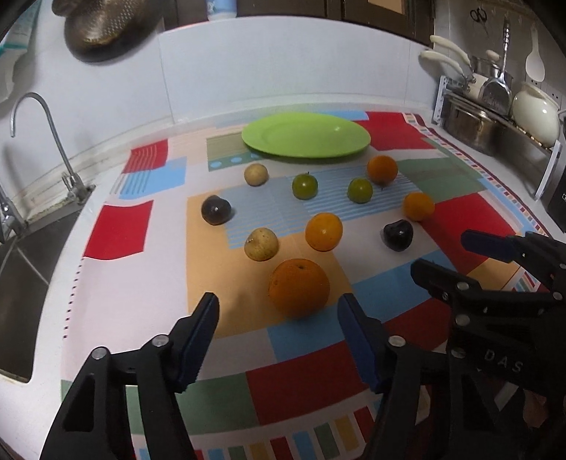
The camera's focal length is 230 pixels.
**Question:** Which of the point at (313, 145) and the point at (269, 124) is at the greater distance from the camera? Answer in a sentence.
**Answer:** Comparing the point at (269, 124) and the point at (313, 145), the more distant object is the point at (269, 124).

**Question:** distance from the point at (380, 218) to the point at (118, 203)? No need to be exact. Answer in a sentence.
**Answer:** The distance of the point at (380, 218) from the point at (118, 203) is about 33 cm.

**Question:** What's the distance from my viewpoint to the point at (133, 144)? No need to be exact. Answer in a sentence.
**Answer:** The point at (133, 144) has a depth from the camera of 37 cm.

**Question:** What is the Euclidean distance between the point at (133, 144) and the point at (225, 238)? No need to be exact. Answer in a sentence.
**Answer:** The vector from the point at (133, 144) to the point at (225, 238) has a length of 36 cm.

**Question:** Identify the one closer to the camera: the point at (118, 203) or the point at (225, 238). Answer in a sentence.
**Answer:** Of the point at (118, 203) and the point at (225, 238), nearest the camera position is the point at (225, 238).

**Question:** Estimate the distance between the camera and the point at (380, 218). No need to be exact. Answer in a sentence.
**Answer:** The point at (380, 218) sits 23 cm from the camera.

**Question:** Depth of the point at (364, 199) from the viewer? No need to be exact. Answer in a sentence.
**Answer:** By my estimate, the point at (364, 199) is 23 cm from the camera.

